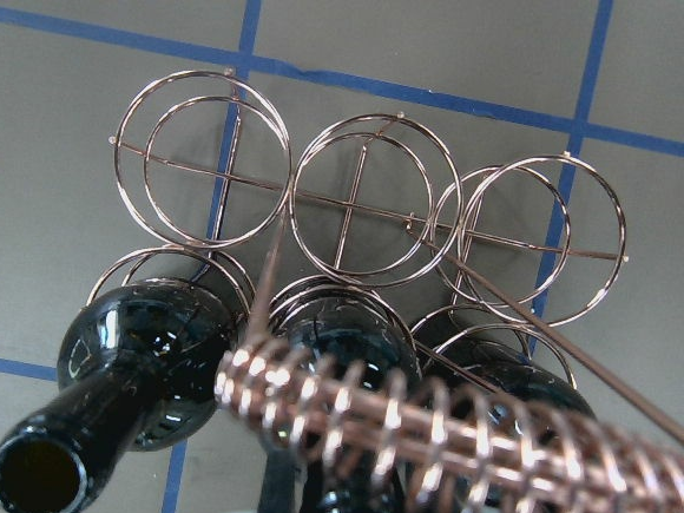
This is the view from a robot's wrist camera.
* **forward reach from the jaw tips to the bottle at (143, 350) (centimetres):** 4.5
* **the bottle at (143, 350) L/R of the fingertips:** left
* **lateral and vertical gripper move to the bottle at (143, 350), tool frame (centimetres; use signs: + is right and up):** -7.3, 3.0
